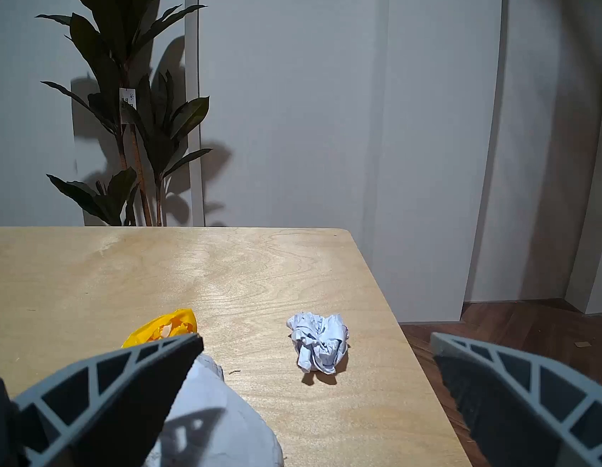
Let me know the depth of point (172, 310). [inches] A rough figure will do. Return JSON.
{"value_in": 12}
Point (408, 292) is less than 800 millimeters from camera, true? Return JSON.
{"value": false}
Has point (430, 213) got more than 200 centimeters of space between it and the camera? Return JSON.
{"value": false}
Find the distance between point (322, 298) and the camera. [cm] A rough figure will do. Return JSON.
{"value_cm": 32}
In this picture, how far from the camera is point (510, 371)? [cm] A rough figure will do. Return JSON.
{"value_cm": 8}
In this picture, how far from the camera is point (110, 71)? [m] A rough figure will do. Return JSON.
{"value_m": 1.10}
